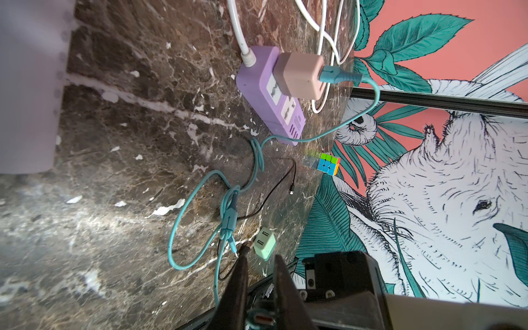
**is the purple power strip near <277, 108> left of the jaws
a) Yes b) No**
b

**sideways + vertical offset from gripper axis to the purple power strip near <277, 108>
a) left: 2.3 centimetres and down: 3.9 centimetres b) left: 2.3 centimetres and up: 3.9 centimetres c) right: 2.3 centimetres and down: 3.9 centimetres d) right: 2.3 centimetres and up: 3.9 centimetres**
d

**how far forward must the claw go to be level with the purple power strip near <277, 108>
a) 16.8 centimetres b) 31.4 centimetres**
a

